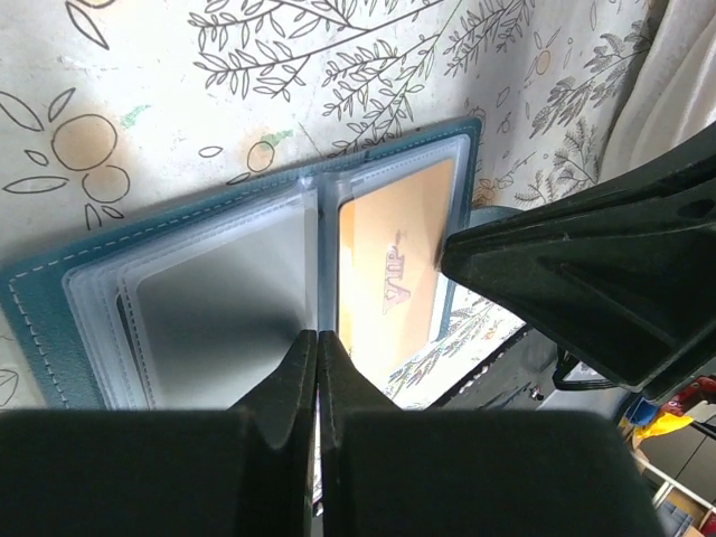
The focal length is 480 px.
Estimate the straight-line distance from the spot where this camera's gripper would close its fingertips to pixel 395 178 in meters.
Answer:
0.055

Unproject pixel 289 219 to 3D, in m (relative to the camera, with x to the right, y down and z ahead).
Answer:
(-0.020, -0.014, 0.137)

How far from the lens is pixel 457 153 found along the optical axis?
0.571ft

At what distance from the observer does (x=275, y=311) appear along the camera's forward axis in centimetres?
14.6

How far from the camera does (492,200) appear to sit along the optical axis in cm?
21.7

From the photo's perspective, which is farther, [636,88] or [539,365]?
[539,365]

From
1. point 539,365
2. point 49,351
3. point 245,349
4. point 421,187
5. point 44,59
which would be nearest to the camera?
point 44,59

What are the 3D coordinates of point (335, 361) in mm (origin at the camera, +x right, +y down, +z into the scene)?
(-5, 22, 111)

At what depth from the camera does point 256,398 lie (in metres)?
0.089

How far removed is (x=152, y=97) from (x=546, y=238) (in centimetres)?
12.5

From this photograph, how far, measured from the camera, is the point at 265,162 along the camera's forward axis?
0.127m

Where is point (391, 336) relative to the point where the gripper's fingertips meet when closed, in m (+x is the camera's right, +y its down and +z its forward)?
(0.025, 0.007, 0.044)

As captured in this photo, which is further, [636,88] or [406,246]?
[636,88]

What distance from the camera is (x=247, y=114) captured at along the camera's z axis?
11.7 centimetres

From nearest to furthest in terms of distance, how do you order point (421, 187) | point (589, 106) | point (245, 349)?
point (245, 349) → point (421, 187) → point (589, 106)

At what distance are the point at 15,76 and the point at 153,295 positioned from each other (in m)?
0.054

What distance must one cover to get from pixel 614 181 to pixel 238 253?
0.130m

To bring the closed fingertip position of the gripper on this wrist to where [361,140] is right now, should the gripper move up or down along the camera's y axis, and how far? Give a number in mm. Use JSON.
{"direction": "up", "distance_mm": 59}

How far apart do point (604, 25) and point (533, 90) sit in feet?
0.169

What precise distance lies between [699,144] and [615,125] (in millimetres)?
114

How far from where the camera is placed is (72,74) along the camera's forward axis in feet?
0.289

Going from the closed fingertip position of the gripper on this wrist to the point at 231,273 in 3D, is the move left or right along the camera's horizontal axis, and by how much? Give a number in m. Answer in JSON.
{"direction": "left", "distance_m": 0.023}

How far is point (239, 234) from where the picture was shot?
0.127 metres

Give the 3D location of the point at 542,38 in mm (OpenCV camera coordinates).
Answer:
(70, -88, 188)

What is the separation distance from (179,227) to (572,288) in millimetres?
127

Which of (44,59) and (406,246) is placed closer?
(44,59)

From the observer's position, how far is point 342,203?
14.4 cm
